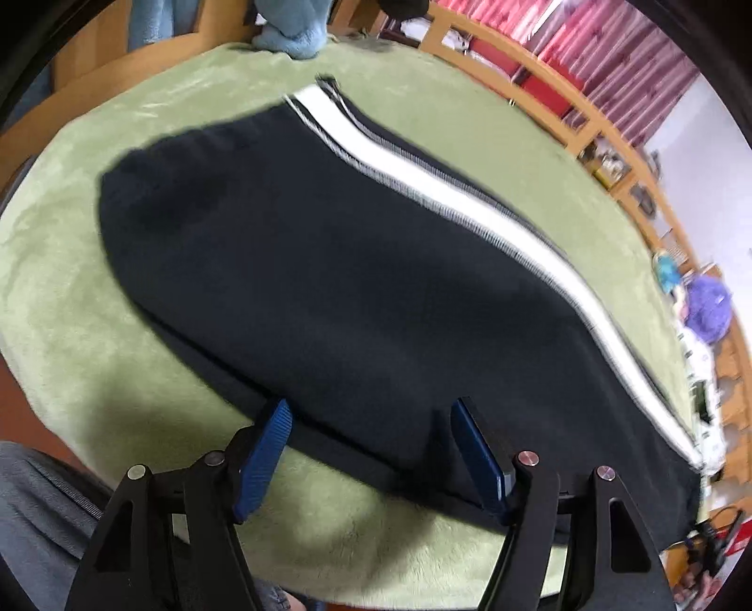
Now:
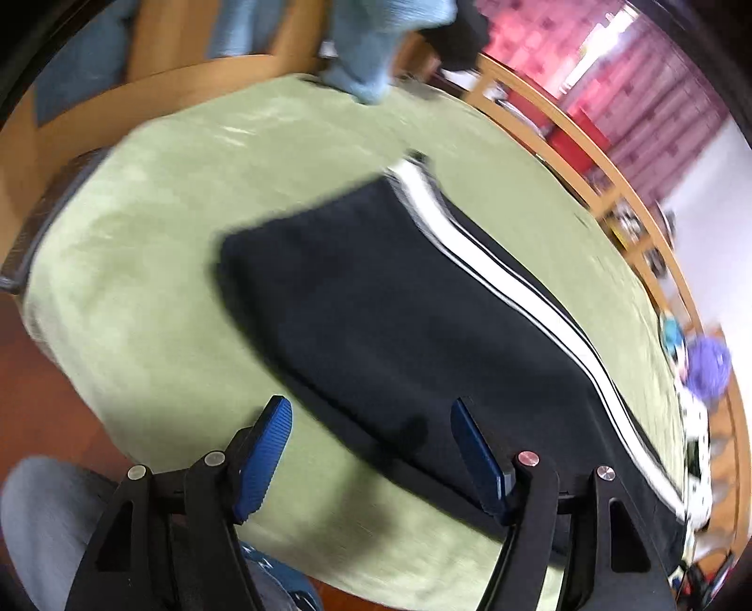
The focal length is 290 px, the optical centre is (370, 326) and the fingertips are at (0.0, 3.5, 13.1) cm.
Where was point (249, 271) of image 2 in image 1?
[131, 213]
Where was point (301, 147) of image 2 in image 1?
[219, 105]
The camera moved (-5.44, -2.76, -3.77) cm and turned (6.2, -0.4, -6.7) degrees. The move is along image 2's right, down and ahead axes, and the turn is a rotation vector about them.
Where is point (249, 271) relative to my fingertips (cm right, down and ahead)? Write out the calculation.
Match in image 1: (131, 213)
Lens distortion: too large to triangulate
Depth ~ 15.0 cm
Right of the camera ~ -6.8 cm
Down from the camera ~ -3.0 cm
Offset = (right, down, depth) - fingertips = (-6.8, -3.0, 15.0) - (0.0, 3.5, 13.1) = (-6.8, -6.5, 1.9) cm
If I closed now, would that point be between the fingertips? no
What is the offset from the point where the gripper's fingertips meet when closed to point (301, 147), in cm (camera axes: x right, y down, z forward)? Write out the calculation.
Match in image 1: (219, 105)
Lens distortion: too large to triangulate
Depth ~ 26.0 cm
Right of the camera ~ -7.4 cm
Down from the camera ~ -19.0 cm
Offset = (right, down, depth) - fingertips = (-7.4, -19.0, 26.0) - (0.0, 3.5, 13.1) = (-7.4, -22.5, 12.9) cm
If I closed now, would that point be between the fingertips? no
